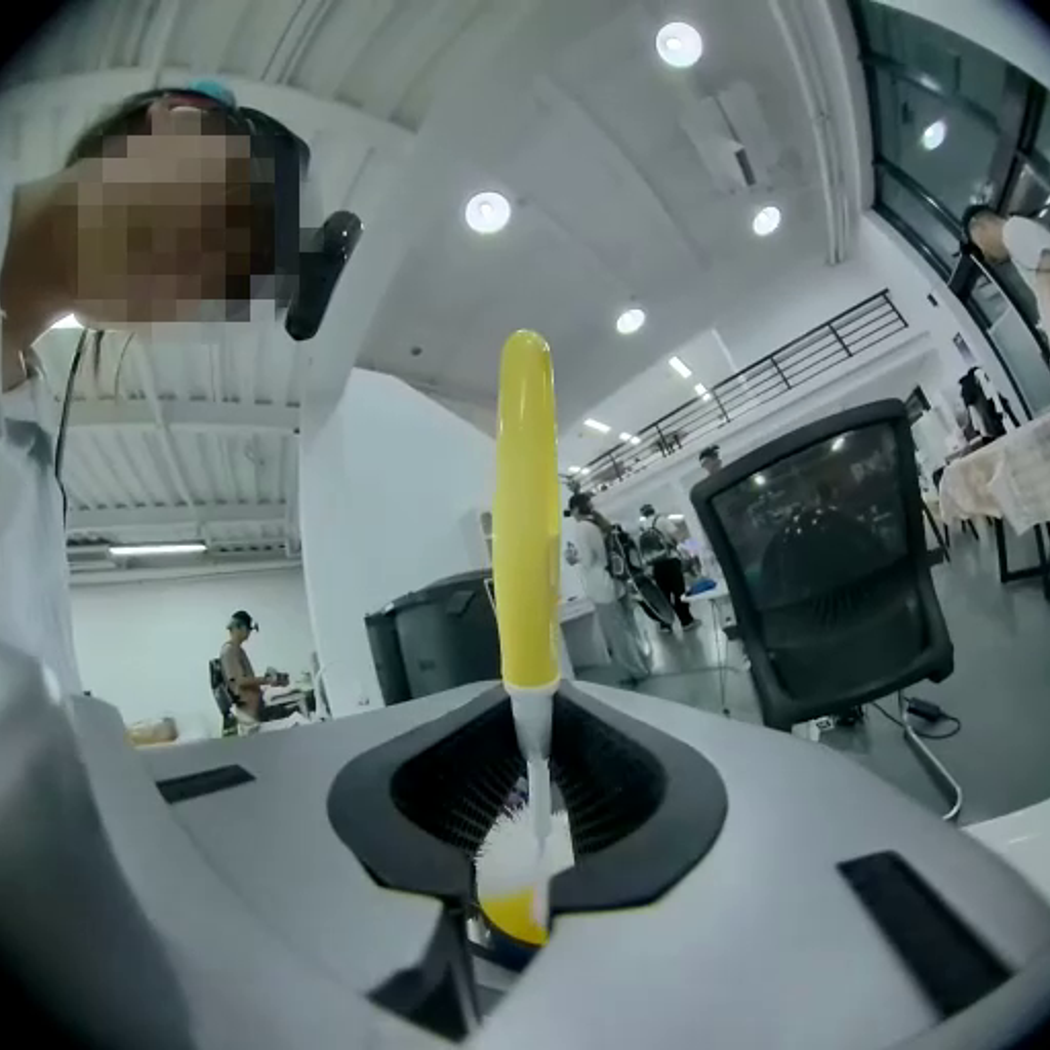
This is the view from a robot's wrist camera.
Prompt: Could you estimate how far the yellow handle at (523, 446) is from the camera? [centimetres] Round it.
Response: 8 centimetres

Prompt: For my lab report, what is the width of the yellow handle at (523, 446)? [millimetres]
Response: 17 millimetres

